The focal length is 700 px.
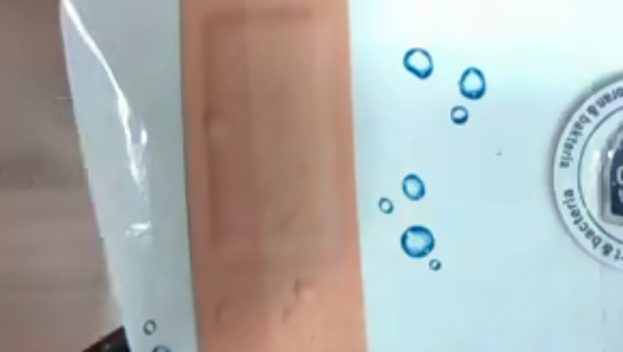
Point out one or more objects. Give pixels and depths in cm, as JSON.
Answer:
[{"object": "white plaster pack", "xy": [393, 152], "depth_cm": 8.1}]

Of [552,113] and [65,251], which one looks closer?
[552,113]

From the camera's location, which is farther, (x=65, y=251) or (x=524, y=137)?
(x=65, y=251)

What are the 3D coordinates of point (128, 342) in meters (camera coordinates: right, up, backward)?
(-0.022, -0.020, -0.092)

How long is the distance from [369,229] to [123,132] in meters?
0.032

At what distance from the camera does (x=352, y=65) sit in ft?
0.266

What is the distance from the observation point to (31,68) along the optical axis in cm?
29.6

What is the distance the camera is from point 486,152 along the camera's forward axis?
0.079 m

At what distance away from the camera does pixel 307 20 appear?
8.2 centimetres

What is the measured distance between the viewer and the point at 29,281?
0.962 feet

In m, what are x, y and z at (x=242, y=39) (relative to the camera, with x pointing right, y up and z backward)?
(-0.008, 0.016, -0.083)

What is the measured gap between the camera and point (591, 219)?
0.078 meters

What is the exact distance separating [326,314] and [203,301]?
0.048ft

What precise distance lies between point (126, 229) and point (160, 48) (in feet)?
0.073

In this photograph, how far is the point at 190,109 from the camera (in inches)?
3.36

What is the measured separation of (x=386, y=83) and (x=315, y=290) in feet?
0.085

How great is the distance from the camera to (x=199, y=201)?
0.087m
